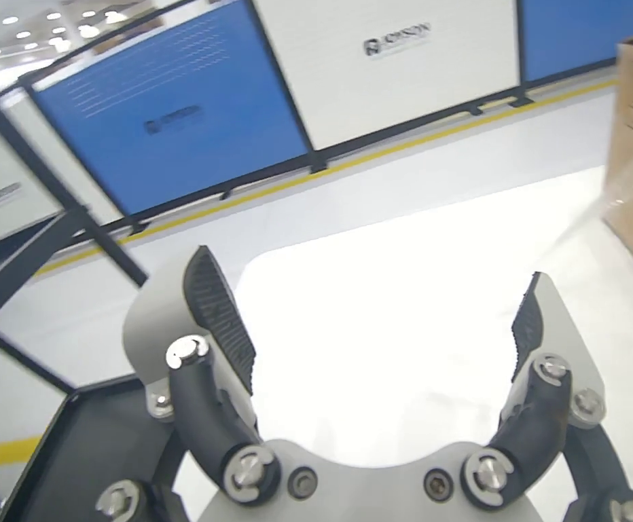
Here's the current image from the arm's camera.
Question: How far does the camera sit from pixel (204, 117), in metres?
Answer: 2.115

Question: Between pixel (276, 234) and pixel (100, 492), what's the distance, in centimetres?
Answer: 133.8

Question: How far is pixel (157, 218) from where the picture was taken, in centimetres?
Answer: 259.1

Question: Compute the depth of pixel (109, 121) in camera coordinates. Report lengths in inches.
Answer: 83.3

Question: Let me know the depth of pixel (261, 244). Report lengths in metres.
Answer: 1.760

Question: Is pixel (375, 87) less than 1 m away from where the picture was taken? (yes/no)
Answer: no

